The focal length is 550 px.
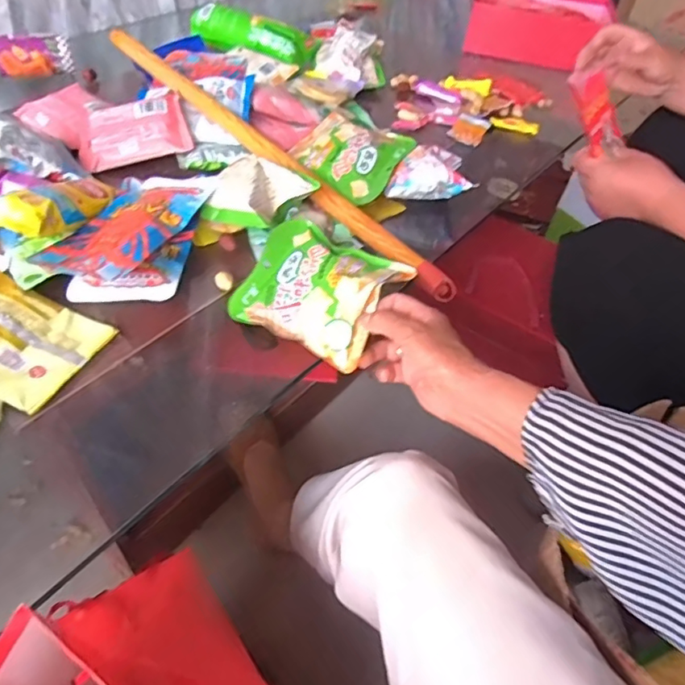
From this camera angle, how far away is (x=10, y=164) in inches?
22.69

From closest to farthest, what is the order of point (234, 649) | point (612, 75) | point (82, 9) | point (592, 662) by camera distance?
1. point (592, 662)
2. point (234, 649)
3. point (612, 75)
4. point (82, 9)

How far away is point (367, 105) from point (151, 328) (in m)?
0.619

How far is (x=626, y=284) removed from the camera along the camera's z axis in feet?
2.082

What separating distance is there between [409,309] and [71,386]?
296 millimetres

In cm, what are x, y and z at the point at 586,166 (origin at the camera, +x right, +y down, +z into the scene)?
(31.1, -22.4, 69.9)

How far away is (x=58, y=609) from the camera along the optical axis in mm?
572

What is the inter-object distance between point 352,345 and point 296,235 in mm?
147

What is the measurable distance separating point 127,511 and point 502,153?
1.206 metres

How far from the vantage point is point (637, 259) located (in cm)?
62.8

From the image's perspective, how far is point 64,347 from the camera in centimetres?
48.5

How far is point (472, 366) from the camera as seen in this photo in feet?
1.376

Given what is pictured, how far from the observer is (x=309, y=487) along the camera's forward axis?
684mm

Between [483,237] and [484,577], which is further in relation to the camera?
[483,237]

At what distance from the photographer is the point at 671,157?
2.945 ft

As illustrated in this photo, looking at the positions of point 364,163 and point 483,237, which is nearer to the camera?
point 364,163

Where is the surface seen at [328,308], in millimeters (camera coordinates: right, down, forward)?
(-13, -31, 490)

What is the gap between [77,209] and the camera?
545 millimetres

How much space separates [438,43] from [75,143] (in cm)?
142.5

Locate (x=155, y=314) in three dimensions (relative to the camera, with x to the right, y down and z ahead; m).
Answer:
(-0.182, -0.027, 0.533)

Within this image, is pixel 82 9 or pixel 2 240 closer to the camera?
pixel 2 240

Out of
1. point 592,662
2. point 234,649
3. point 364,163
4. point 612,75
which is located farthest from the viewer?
point 612,75

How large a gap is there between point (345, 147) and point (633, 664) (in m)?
0.586
